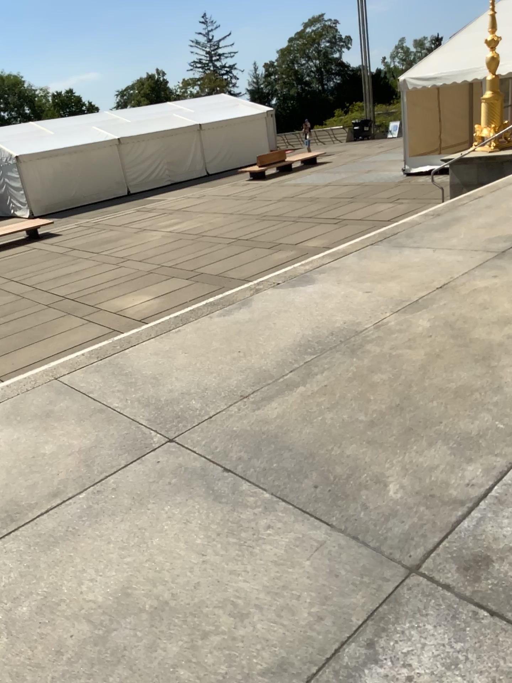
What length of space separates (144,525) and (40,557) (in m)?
0.40

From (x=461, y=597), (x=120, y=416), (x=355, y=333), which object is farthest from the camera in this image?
(x=355, y=333)

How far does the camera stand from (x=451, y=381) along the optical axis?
286 cm

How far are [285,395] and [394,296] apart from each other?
1576 mm

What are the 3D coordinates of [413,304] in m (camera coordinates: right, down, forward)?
(1.10, -0.21, 3.88)

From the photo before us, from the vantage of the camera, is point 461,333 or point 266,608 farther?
point 461,333

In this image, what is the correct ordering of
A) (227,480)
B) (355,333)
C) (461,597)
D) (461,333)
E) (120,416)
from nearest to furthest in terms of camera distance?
1. (461,597)
2. (227,480)
3. (120,416)
4. (461,333)
5. (355,333)

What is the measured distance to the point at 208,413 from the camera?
2898mm

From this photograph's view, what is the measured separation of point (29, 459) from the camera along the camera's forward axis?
9.14 feet

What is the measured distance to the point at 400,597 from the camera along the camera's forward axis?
169 cm

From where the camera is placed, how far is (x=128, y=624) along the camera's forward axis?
177 cm

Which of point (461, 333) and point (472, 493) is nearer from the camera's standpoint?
point (472, 493)

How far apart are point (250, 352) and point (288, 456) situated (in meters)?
1.16

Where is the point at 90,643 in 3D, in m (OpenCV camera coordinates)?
(-0.51, 0.96, 1.73)

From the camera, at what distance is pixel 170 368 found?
343 centimetres

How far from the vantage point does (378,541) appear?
1923 mm

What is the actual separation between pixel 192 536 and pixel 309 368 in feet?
4.47

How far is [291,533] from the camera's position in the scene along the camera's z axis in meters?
2.03

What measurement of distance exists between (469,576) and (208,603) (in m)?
0.82

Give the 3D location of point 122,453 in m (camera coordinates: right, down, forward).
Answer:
(-0.63, 0.57, 2.66)

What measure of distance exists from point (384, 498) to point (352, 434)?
0.47 metres

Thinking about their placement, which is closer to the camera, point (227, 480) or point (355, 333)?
point (227, 480)

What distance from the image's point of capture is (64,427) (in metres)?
3.12
